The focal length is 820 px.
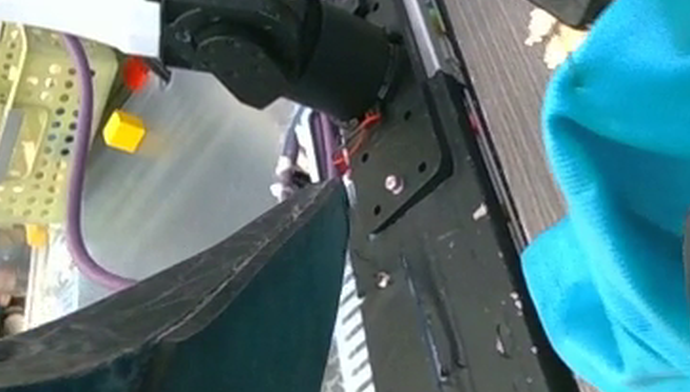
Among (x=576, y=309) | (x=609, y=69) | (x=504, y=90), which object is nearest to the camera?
(x=609, y=69)

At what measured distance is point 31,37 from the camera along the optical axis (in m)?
0.791

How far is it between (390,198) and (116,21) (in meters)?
0.167

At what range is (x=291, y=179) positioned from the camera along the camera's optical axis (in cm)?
57.8

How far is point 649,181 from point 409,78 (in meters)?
0.293

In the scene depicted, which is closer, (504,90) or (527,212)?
(527,212)

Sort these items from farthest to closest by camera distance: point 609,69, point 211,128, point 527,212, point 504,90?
point 211,128
point 504,90
point 527,212
point 609,69

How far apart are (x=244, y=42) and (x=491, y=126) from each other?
13.3 cm

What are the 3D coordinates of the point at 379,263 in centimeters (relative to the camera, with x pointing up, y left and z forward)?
(-3.7, -2.1, 47.2)

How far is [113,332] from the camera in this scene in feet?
0.295

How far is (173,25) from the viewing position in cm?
42.3

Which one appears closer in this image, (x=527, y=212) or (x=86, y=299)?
(x=527, y=212)

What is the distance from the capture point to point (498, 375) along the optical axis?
1.245 ft

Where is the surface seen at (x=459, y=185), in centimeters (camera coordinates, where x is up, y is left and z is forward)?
(0.6, -6.1, 43.8)

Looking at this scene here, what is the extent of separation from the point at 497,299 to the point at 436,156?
0.092 m

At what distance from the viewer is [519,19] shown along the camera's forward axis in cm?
43.4

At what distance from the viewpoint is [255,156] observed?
2.090 feet

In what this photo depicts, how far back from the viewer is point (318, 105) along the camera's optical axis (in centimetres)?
49.0

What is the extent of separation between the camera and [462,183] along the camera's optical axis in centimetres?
43.5

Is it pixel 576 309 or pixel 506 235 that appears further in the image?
pixel 506 235

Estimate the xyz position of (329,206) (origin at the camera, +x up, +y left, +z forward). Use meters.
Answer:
(-0.002, 0.002, 0.144)

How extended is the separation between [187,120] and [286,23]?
34.6 centimetres

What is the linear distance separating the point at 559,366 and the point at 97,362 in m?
0.308
